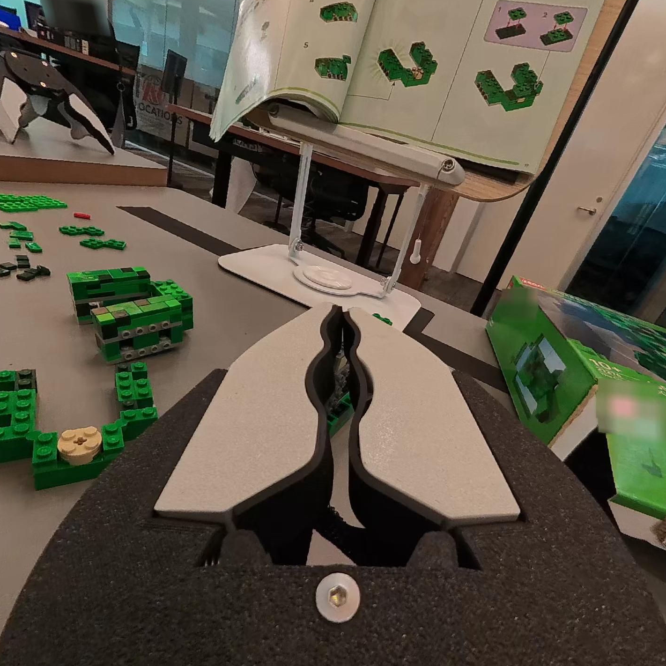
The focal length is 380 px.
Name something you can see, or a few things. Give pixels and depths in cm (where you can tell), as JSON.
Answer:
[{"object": "green set box", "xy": [622, 375]}, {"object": "white stand", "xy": [325, 277], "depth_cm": 45.7}, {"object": "tan round stud", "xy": [80, 446], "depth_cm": 16.4}, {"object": "blocky green build", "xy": [130, 307], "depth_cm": 23.9}]

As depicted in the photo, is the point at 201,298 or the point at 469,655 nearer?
the point at 469,655

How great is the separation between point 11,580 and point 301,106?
1.363ft

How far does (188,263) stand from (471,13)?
1.174 feet

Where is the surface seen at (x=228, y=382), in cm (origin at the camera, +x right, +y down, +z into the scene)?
(-2.5, 1.2, 9.1)

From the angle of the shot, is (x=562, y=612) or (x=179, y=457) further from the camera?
(x=179, y=457)

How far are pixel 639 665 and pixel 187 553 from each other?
0.204 feet

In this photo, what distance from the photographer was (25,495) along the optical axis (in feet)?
0.515

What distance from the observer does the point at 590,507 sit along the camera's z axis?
6.3 cm

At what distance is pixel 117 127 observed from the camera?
290.3cm

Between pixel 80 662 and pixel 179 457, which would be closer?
pixel 80 662

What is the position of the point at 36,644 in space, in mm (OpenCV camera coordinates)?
(-38, 40, 49)

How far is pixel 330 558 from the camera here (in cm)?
16.6

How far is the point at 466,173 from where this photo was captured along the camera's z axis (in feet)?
1.152

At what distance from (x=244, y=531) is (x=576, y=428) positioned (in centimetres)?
22.6

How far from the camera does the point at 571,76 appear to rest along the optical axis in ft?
1.034

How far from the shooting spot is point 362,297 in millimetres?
455

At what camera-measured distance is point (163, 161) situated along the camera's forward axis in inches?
182.64
